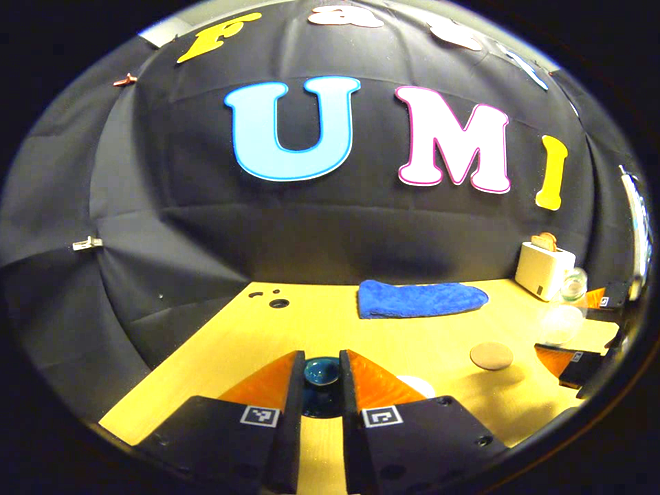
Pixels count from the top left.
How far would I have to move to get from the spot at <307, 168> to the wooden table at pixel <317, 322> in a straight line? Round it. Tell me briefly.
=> Roughly 42 centimeters in a straight line.
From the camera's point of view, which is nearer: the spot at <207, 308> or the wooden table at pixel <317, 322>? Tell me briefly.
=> The wooden table at pixel <317, 322>, by the look of it.
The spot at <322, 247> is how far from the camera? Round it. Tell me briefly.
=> It's 63 centimeters away.
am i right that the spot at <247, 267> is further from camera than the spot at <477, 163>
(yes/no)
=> Yes.
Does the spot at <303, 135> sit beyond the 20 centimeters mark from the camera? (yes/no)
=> Yes.
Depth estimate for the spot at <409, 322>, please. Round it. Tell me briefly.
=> I'd say 49 centimeters.
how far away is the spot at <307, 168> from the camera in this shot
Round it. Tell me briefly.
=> The depth is 50 centimeters.
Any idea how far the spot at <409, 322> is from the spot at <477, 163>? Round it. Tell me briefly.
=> 52 centimeters
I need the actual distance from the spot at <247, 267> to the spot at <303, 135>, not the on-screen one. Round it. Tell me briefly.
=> Straight line: 47 centimeters.
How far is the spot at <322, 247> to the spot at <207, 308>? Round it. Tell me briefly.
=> Roughly 48 centimeters in a straight line.
